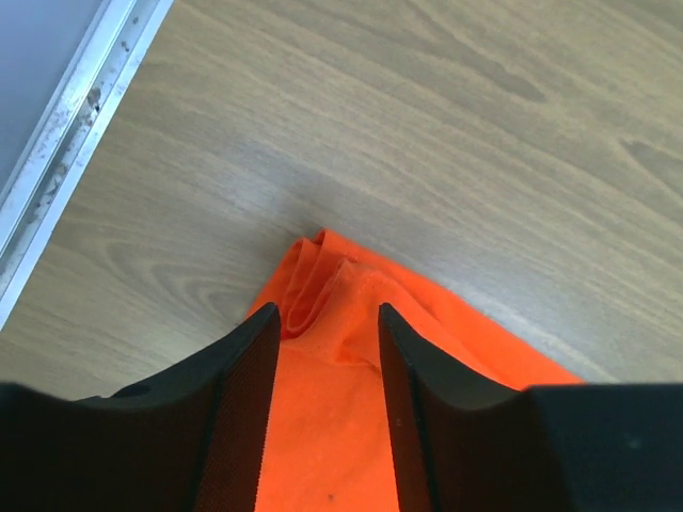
I'd like the distance from the camera to the spot at x=555, y=209.
(A) 0.393 m (B) 1.273 m (C) 0.707 m (D) 0.218 m
=> (D)
I'd like the distance from the camera to the spot at x=466, y=320.
(A) 0.033 m (B) 0.061 m (C) 0.210 m (D) 0.113 m
=> (C)
I'd like the distance from the camera to the spot at x=2, y=186.
(A) 0.204 m (B) 0.099 m (C) 0.048 m
=> (A)
I'd like the distance from the camera to the spot at x=59, y=176.
(A) 0.196 m (B) 0.277 m (C) 0.139 m (D) 0.391 m
=> (A)
I'd like the distance from the camera to the spot at x=3, y=302.
(A) 0.118 m (B) 0.320 m (C) 0.194 m
=> (C)
